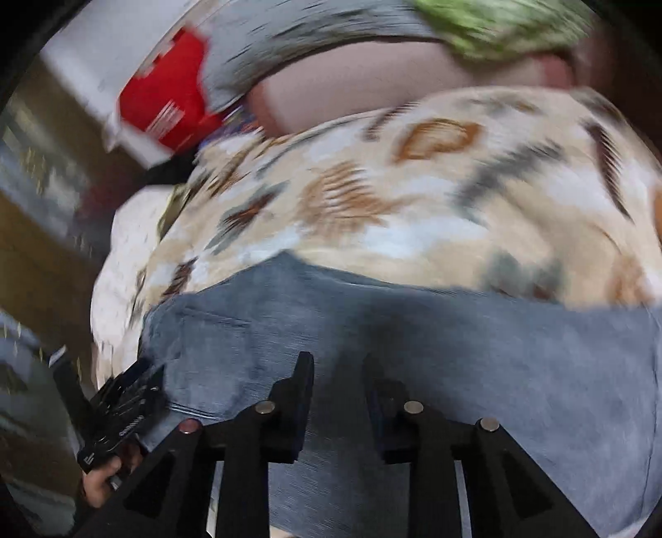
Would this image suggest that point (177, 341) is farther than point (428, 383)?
Yes

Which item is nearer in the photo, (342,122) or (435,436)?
(435,436)

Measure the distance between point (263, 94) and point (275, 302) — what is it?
0.556 m

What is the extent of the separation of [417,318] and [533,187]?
0.188 m

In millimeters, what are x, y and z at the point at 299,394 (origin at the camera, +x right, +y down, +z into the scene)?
(-13, 39, 91)

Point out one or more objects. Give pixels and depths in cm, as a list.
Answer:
- jeans (455, 352): 16.0 cm

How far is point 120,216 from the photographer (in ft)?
1.868

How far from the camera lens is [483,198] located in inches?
8.50

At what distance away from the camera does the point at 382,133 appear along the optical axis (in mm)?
347

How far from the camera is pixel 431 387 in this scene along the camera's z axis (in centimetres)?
15.5

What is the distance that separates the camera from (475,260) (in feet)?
0.602

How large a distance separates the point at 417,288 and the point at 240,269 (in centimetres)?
21.8

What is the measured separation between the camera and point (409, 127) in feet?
1.069

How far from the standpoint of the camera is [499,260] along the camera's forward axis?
0.583ft

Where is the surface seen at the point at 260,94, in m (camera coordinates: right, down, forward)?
(-0.184, -0.489, 0.476)

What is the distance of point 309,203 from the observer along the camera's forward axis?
12.80 inches

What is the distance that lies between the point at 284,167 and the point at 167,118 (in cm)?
44.5

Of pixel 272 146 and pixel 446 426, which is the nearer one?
pixel 446 426
